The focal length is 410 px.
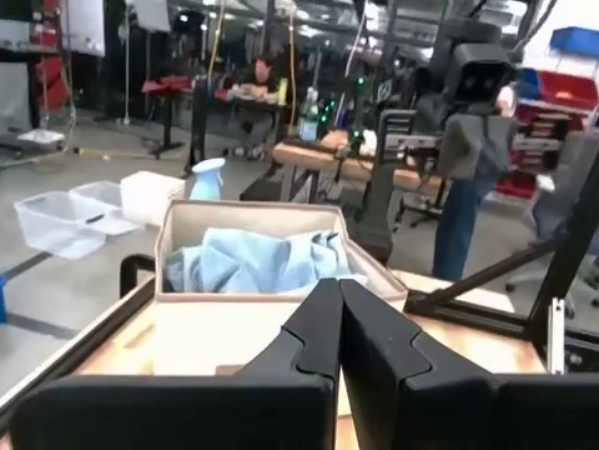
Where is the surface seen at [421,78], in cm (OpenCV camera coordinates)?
(14.7, -17.7, 48.7)

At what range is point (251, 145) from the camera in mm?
5736

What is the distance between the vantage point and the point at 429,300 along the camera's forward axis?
0.854m

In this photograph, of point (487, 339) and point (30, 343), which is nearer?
point (487, 339)

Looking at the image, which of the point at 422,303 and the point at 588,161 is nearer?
the point at 422,303

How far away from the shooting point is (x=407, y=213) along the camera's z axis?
4497 millimetres

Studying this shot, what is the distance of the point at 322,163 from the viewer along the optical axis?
7.244 ft

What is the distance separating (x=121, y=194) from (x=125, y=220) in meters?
0.244

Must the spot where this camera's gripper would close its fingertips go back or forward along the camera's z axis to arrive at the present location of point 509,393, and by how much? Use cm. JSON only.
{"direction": "back", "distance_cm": 7.4}

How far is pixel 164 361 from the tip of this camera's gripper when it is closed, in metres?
0.390

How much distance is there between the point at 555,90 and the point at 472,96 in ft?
18.215

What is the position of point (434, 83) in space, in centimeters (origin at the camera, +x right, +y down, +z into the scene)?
(15.1, -15.8, 44.9)

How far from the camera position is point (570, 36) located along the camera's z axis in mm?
4401

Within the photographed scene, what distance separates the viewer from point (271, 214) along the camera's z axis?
2.258 feet

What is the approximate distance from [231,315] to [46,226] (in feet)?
8.549

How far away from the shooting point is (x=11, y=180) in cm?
366.2

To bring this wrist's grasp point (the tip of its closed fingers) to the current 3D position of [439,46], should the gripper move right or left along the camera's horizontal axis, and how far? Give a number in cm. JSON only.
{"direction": "right", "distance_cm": 14.8}

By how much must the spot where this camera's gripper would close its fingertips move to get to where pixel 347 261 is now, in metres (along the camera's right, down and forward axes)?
(0.056, 0.031, 0.450)

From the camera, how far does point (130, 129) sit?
5.971 m

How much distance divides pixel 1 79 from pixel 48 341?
3.625 meters

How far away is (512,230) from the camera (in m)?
4.424

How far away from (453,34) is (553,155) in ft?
0.555

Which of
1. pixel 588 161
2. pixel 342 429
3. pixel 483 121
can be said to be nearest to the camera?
pixel 483 121

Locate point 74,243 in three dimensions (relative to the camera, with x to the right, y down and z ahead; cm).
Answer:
(-144.8, 11.7, 258.8)

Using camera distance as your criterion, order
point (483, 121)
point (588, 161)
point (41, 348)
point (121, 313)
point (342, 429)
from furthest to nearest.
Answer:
1. point (588, 161)
2. point (41, 348)
3. point (121, 313)
4. point (342, 429)
5. point (483, 121)

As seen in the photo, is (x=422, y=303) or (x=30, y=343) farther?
(x=30, y=343)

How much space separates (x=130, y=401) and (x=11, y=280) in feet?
9.011
